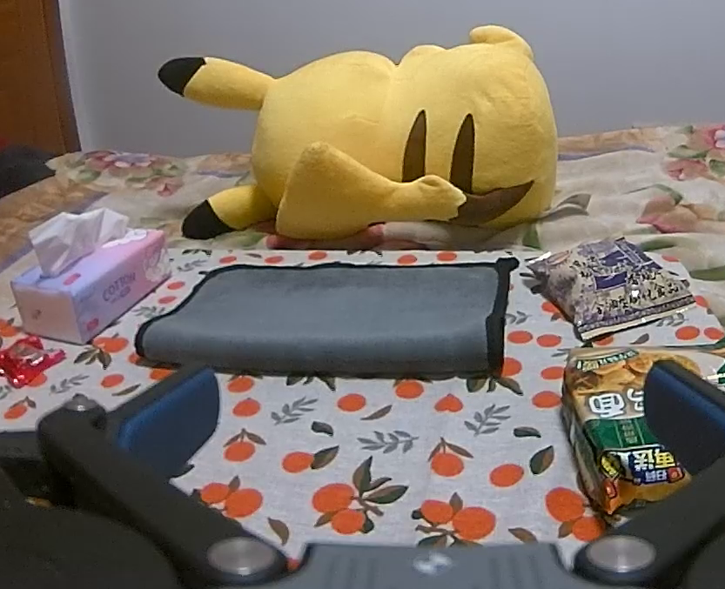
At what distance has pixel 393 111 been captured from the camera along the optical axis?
0.758 metres

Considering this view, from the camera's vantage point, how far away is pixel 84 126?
210.5cm

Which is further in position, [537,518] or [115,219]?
[115,219]

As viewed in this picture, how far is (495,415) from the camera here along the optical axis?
43.7 cm

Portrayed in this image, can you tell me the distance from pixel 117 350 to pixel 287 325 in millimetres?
166

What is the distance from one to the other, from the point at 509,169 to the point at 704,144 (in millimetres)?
464

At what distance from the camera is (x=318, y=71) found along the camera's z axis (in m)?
0.792

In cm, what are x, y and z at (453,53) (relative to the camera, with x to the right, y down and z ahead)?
(11.2, -30.2, 76.5)

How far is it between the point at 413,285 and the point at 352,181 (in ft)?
0.518

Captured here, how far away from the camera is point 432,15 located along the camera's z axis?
169.1 cm

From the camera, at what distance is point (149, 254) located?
662 millimetres

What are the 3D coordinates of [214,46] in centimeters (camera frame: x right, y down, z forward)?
(-47.6, -75.7, 187.1)

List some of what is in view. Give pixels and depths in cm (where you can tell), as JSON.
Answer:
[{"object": "green snack bag", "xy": [633, 429]}, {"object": "red wrapper", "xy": [23, 364], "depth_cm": 53.2}]

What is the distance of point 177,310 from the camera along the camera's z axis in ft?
1.966

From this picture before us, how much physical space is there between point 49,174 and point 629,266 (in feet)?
3.244

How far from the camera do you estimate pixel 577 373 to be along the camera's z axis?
39.6cm

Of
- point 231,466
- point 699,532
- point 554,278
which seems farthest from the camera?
point 554,278

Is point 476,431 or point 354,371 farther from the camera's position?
point 354,371
